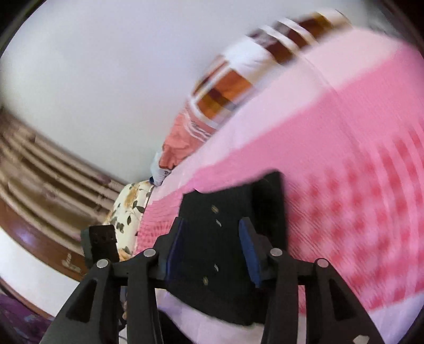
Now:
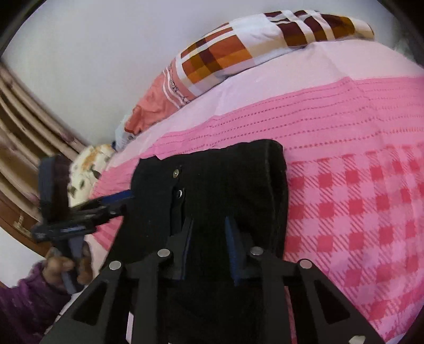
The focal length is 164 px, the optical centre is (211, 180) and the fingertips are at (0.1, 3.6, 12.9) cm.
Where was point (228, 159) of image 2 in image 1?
[249, 188]
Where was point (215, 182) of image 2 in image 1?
[241, 207]
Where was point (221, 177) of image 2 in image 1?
[244, 203]
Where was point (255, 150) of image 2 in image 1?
[265, 181]
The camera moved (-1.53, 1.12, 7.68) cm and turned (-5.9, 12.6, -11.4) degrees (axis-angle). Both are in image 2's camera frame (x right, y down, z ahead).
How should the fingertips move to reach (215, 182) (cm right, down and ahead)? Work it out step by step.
Same point in image 1: (241, 207)
Lens distortion: too large to triangulate
Depth by eye ≈ 14.0 cm
Right of the camera = (x - centre x) × depth / focal length = (215 - 211) × 14.0 / 164 = 0.3 cm
Down from the camera = (y - centre y) × depth / focal length = (182 - 180) × 14.0 / 164 = 0.2 cm
From the fingertips = (right, down, depth) - fingertips = (0.3, 0.2, 14.0) - (0.1, 3.6, 12.9) = (0.2, -3.4, 1.1) cm
Would the fingertips close on that exact spot? no
